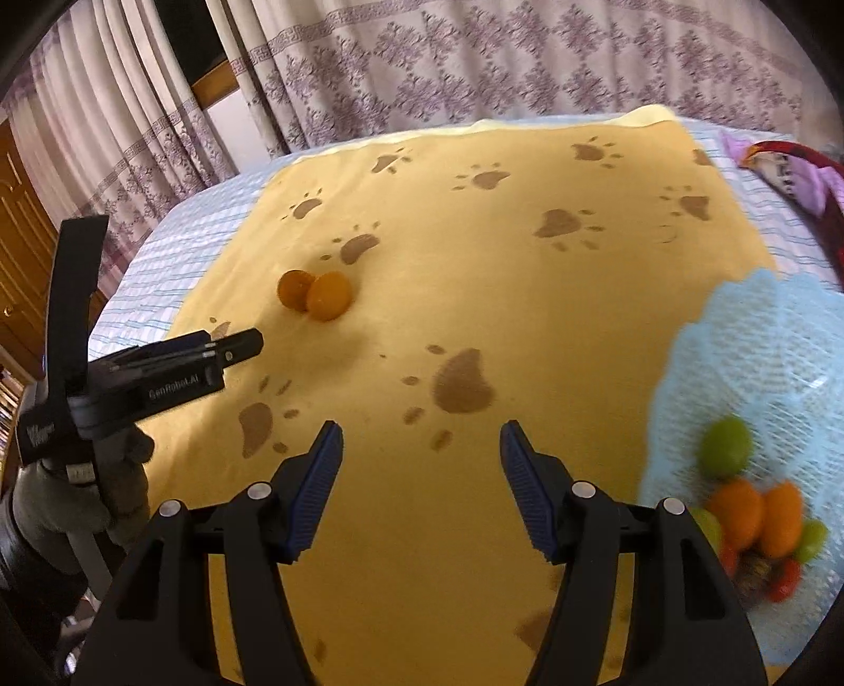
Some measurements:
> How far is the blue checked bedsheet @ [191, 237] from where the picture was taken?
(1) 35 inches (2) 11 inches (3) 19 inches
3
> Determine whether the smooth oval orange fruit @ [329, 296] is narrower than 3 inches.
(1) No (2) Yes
2
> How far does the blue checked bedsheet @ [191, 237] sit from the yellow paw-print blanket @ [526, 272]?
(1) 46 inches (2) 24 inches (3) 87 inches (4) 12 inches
2
